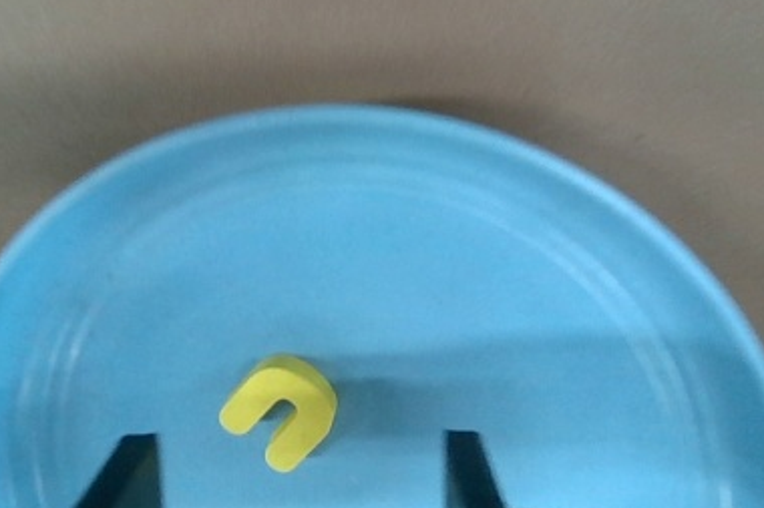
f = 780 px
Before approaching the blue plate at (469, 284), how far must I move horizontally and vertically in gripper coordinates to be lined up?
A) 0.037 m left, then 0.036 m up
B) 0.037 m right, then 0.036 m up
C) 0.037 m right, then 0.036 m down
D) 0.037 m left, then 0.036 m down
B
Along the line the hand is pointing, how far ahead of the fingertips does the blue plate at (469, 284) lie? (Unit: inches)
0.7 in
